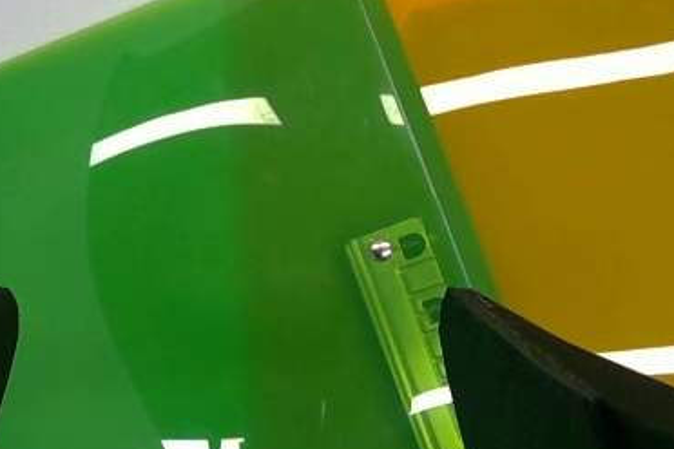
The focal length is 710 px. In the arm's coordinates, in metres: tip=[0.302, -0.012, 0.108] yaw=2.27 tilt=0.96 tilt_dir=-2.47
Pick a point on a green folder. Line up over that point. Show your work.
Green folder: pixel (173, 178)
Spot straight below the gripper: (229, 293)
Error right in the picture ≈ -0.021 m
Error up in the picture ≈ 0.042 m
Picture right, in the arm's axes = (cos(yaw), sin(yaw)) = (cos(2.27), sin(2.27)) = (-0.644, 0.765)
Picture up, in the arm's axes = (-sin(yaw), cos(yaw)) = (-0.765, -0.644)
Move = error right · picture right + error up · picture up = -0.021 · (-0.644, 0.765) + 0.042 · (-0.765, -0.644) = (-0.019, -0.043) m
Target = tip + move = (0.302, -0.012) + (-0.019, -0.043) = (0.283, -0.055) m
Length of the move = √((-0.019)² + (-0.043)²) = 0.047 m
Lined up to begin with (within 0.02 m)? 0.047 ≥ 0.02, so no
